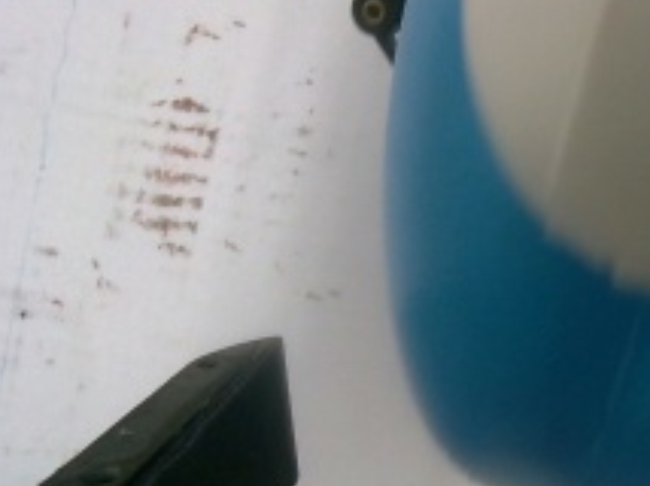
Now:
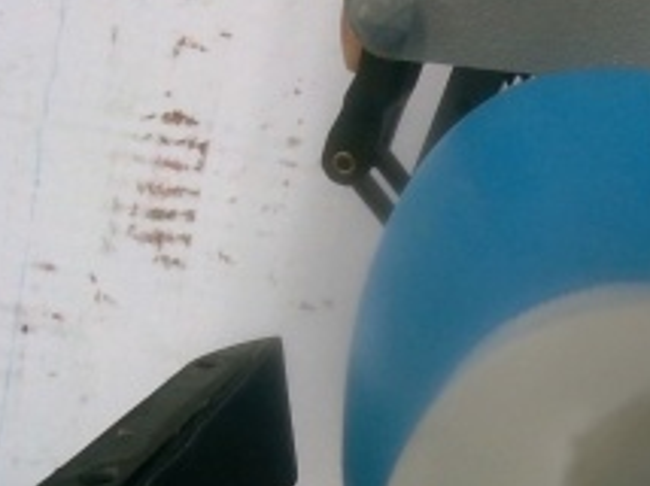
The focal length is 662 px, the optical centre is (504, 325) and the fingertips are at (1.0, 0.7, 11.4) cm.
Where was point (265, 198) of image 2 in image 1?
[274, 187]
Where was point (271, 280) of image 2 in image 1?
[278, 269]
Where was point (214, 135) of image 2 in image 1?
[223, 122]
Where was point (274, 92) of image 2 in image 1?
[286, 81]
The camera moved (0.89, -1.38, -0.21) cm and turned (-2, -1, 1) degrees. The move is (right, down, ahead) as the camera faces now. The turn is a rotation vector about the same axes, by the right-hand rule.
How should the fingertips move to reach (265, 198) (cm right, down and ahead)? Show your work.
Match in image 1: (274, 187)
Lens distortion: small
With the camera's turn undone = (274, 187) rotated by (2, 1, -1) degrees = (283, 168)
Parallax in y = 168 - 198 = -30 px
Pixels from centre = 168 - 325 = -157 px
Depth = (focal length * move down - pixels from centre * move ahead) / parallax = (662 * (-1.38) - (-157) * (-0.21)) / (-30) = (-913.56 - 32.97) / (-30) = -946.53 / (-30) = 31.6 cm
Right of the camera = (x - centre x) * depth / focal length = (265 - 504) * 31.6 / 662 = -11.4 cm
Down from the camera = (y - centre y) * depth / focal length = (198 - 325) * 31.6 / 662 = -6.1 cm
From the fingertips = (right, down, depth) - fingertips = (-11.4, -6.1, 31.6) - (1.0, 0.7, 11.4) = (-12.4, -6.8, 20.2) cm
Is that point where the fingertips would close? no
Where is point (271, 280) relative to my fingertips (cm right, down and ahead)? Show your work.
Match in image 1: (278, 269)
Lens distortion: small
With the camera's turn undone = (278, 269) rotated by (2, 1, -1) degrees = (289, 250)
Parallax in y = 250 - 280 = -30 px
Pixels from centre = 250 - 325 = -75 px
Depth = (focal length * move down - pixels from centre * move ahead) / parallax = (662 * (-1.38) - (-75) * (-0.21)) / (-30) = (-913.56 - 15.75) / (-30) = -929.31 / (-30) = 31.0 cm
Right of the camera = (x - centre x) * depth / focal length = (271 - 504) * 31.0 / 662 = -10.9 cm
Down from the camera = (y - centre y) * depth / focal length = (280 - 325) * 31.0 / 662 = -2.1 cm
From the fingertips = (right, down, depth) - fingertips = (-10.9, -2.1, 31.0) - (1.0, 0.7, 11.4) = (-11.9, -2.8, 19.6) cm
Is that point where the fingertips would close? no
